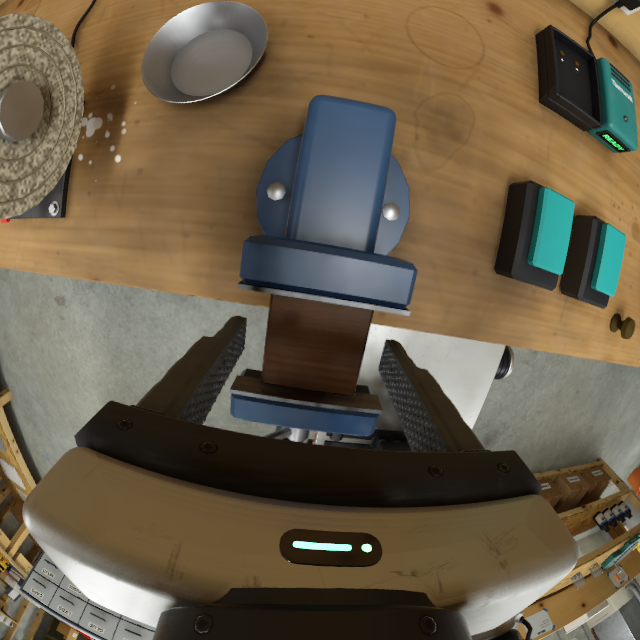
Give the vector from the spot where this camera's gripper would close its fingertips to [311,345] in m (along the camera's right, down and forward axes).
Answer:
(-0.002, 0.001, 0.001)

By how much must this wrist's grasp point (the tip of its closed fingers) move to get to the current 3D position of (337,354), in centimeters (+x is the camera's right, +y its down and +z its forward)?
(1.6, 0.7, 0.4)

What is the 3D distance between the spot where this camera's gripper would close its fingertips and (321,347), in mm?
6

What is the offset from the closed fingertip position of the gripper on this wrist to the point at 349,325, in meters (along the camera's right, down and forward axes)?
(0.024, -0.013, -0.003)

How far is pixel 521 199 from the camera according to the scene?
0.252 m

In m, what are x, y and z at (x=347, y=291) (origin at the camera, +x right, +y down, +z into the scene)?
(0.017, -0.017, 0.183)

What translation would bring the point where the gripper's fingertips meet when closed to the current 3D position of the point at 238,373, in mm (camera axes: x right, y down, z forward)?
(-363, 224, 1106)

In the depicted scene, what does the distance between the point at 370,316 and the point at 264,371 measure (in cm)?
8.5

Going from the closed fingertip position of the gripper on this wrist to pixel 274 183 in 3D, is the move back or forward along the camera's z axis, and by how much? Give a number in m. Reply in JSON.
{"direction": "forward", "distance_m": 0.053}

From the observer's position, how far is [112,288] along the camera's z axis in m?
1.186

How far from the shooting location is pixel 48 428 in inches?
57.45

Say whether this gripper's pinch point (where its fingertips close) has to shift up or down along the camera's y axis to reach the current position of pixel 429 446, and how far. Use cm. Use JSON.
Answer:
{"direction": "down", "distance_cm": 3.5}

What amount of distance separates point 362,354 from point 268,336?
0.220 feet

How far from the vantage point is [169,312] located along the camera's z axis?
1.225 meters

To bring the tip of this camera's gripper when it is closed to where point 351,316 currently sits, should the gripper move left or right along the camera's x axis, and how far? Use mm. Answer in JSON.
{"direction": "right", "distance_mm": 25}

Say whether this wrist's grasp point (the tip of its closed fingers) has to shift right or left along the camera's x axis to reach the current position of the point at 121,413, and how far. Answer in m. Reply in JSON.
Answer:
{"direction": "left", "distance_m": 0.051}

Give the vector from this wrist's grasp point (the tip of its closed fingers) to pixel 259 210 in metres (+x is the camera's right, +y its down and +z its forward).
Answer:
(-0.053, -0.121, 0.063)

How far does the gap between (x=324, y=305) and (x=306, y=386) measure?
0.062m

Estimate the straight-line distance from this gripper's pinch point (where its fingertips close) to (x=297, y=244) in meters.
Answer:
0.070

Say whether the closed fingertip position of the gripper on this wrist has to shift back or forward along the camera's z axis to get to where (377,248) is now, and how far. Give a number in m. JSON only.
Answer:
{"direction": "forward", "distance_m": 0.075}
